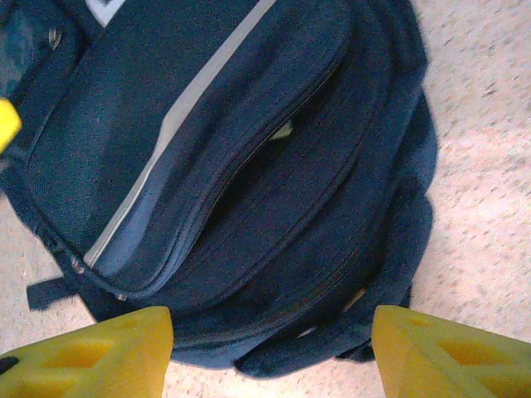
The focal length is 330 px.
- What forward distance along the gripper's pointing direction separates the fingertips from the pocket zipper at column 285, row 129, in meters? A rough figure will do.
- 0.12m
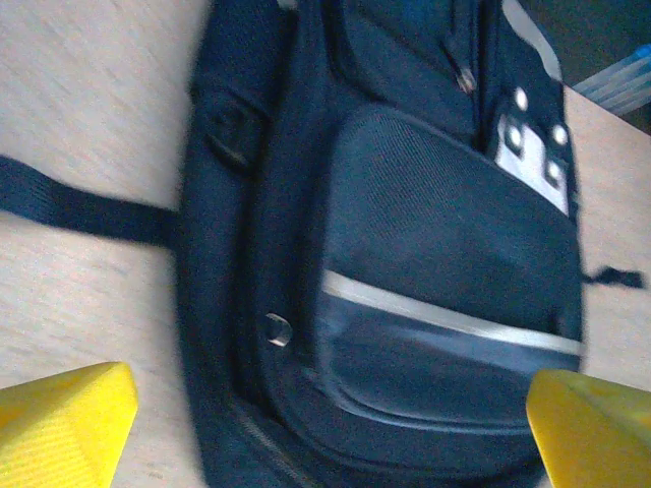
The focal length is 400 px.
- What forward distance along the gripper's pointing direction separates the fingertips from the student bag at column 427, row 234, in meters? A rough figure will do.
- 0.13m
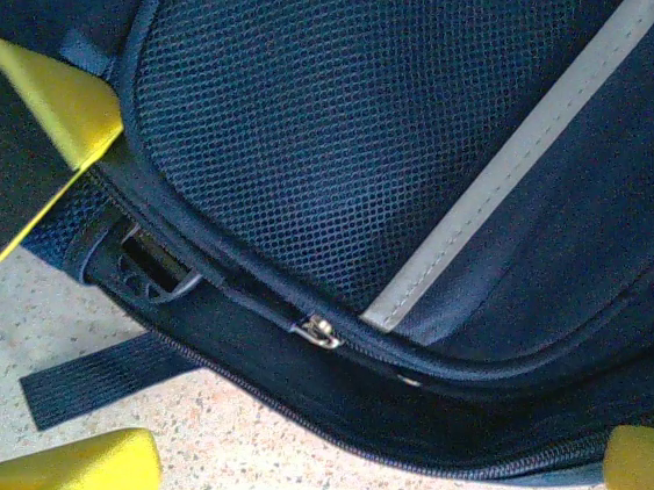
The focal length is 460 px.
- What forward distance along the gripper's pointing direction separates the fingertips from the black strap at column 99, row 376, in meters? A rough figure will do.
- 0.11m
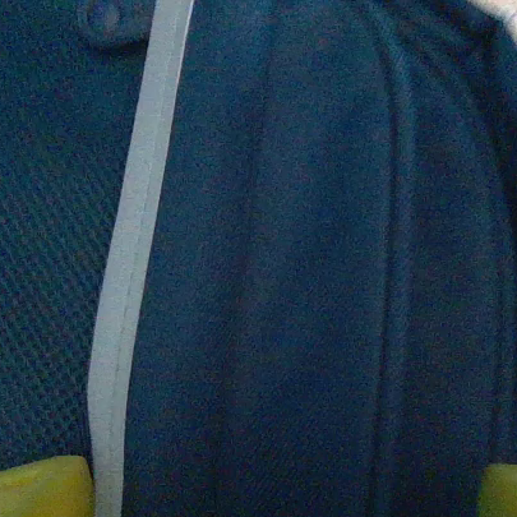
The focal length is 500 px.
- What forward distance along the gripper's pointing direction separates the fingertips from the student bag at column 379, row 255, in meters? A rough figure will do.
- 0.03m
